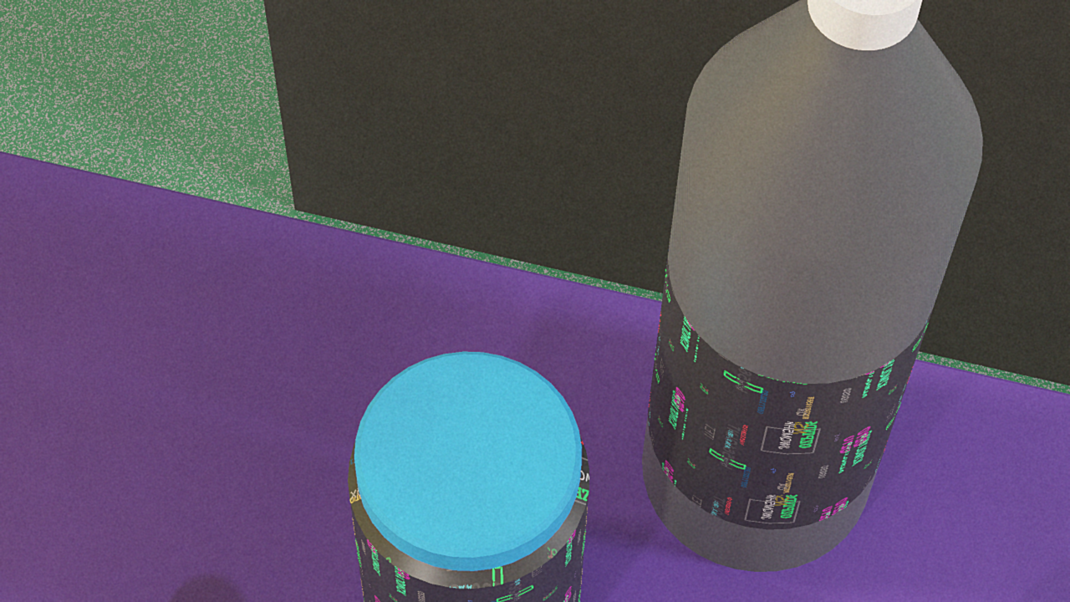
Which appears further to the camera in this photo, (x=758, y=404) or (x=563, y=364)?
(x=563, y=364)

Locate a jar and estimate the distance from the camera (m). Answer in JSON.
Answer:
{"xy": [469, 486], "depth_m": 0.729}

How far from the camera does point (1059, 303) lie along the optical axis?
59.18 inches

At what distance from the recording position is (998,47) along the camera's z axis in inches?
50.74

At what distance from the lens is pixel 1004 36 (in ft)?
4.20

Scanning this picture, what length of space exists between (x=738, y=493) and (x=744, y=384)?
0.262ft

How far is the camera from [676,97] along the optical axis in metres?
1.41

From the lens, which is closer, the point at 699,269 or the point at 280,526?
the point at 699,269

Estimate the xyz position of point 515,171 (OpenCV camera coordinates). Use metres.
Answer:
(-0.013, -0.086, 1.531)

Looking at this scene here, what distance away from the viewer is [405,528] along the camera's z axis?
72.1 centimetres

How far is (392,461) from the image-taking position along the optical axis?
733 millimetres

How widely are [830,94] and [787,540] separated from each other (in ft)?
0.82

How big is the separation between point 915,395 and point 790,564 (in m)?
0.09

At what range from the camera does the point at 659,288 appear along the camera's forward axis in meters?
1.62

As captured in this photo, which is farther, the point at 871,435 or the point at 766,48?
the point at 871,435

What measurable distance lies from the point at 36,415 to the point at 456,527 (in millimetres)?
237

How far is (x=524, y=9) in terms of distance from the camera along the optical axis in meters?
1.37

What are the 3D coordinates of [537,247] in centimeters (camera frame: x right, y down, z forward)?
(0.1, -3.7, 161.1)
